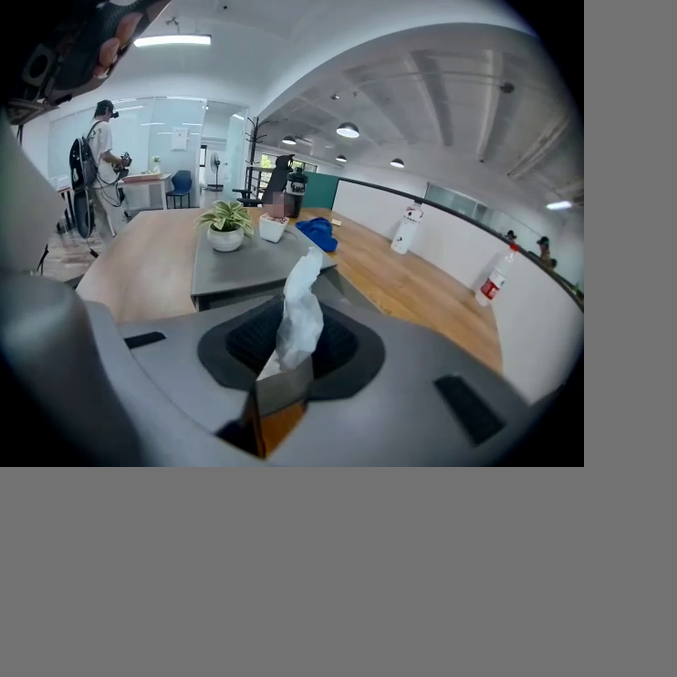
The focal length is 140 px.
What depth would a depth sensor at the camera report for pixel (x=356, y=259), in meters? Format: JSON {"result_m": 0.37}
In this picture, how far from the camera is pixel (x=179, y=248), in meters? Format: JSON {"result_m": 0.27}
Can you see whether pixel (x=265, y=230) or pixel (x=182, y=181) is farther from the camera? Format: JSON {"result": "pixel (x=182, y=181)"}
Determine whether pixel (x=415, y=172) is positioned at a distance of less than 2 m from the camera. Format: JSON {"result": false}
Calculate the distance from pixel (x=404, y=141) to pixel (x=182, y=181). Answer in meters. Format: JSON {"result_m": 7.19}
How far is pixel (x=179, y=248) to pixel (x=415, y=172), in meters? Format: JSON {"result_m": 6.96}
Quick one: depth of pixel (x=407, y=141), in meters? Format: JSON {"result_m": 3.83}
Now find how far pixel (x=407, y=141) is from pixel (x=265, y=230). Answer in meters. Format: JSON {"result_m": 6.70}
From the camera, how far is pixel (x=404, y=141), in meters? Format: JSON {"result_m": 3.90}
